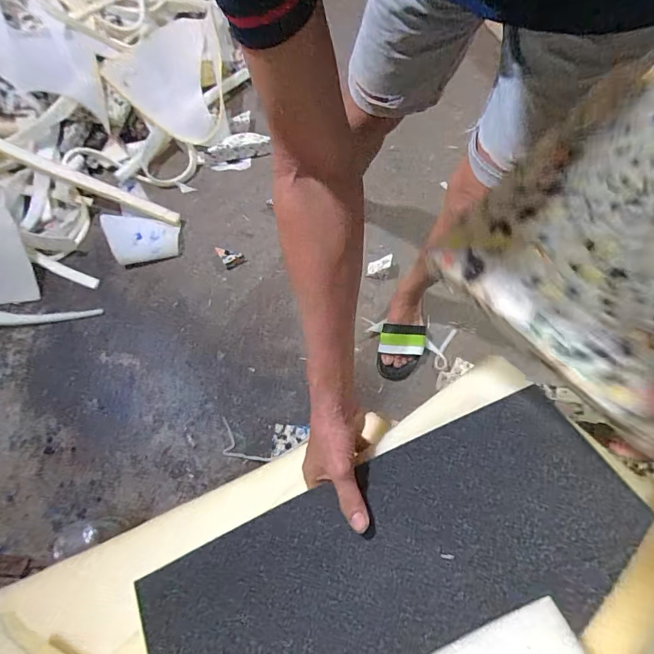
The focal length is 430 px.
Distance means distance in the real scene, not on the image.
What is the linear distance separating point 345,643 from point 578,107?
52.2 centimetres

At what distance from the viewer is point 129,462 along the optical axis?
97.0 centimetres

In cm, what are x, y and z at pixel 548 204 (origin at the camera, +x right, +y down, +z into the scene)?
(19.3, -10.7, 37.2)

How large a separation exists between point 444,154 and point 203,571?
125.6 centimetres

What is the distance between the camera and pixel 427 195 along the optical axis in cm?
129.7

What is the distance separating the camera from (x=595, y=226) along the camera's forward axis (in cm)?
35.6

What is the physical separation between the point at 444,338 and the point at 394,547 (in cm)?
72.7

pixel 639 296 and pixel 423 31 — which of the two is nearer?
pixel 639 296

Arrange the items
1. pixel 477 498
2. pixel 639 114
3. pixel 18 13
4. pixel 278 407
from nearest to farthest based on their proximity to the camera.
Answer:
pixel 639 114 < pixel 477 498 < pixel 278 407 < pixel 18 13

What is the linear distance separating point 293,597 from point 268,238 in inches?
37.80

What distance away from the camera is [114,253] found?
3.816 ft

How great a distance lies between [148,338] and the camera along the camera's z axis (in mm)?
1100

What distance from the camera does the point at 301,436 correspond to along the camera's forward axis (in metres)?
0.968

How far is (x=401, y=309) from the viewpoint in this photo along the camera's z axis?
0.994m

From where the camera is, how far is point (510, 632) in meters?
0.269

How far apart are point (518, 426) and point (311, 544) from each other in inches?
10.48

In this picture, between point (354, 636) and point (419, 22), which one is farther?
point (419, 22)

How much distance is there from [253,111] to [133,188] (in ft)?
1.497

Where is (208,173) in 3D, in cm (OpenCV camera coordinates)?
(-35.9, -46.3, 128.7)

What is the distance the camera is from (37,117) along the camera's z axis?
4.120 ft

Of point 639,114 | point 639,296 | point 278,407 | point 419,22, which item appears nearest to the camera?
point 639,296

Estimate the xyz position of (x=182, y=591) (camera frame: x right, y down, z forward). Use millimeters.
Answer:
(-137, 251, 405)

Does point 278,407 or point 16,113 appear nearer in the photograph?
point 278,407
